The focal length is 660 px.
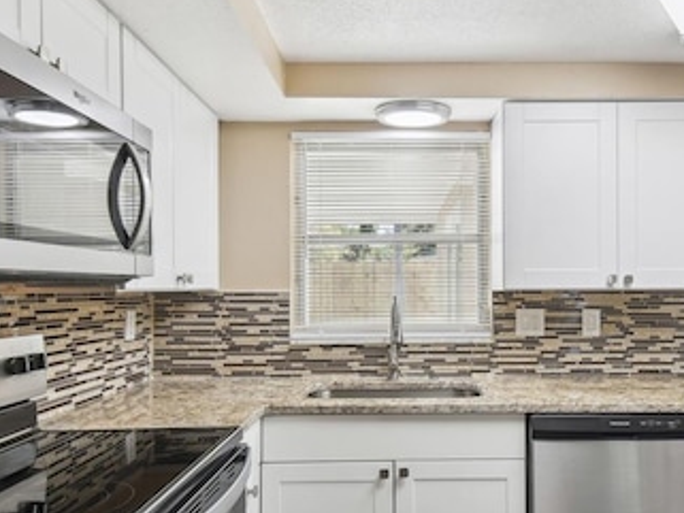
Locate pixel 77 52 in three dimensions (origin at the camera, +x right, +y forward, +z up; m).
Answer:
(-0.64, 1.70, 0.50)

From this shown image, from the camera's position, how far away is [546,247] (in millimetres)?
2578

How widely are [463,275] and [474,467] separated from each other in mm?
1021

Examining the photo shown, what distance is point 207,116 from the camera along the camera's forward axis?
113 inches

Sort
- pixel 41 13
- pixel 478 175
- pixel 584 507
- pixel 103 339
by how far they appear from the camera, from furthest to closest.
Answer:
pixel 478 175 → pixel 103 339 → pixel 584 507 → pixel 41 13

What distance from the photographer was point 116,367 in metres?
2.60

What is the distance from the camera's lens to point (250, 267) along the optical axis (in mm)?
3027

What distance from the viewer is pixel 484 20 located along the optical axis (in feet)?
7.30

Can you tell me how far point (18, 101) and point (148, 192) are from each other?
515 mm

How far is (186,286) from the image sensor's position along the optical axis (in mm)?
2525

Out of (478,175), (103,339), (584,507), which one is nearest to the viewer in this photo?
(584,507)

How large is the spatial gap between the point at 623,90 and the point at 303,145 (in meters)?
1.40

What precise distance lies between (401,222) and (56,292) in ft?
4.83

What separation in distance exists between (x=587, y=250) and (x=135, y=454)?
183 centimetres

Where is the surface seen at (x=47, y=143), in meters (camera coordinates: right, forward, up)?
(-0.57, 1.38, 0.22)

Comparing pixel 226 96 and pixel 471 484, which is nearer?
pixel 471 484

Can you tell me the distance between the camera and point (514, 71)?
2620 mm

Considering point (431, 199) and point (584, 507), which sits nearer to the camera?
point (584, 507)

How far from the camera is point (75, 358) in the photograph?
227 centimetres

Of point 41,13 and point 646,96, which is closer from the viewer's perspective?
point 41,13

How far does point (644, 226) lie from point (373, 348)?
4.14 feet

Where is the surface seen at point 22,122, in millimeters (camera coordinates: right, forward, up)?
(-582, 1288, 244)

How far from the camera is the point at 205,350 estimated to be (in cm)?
299
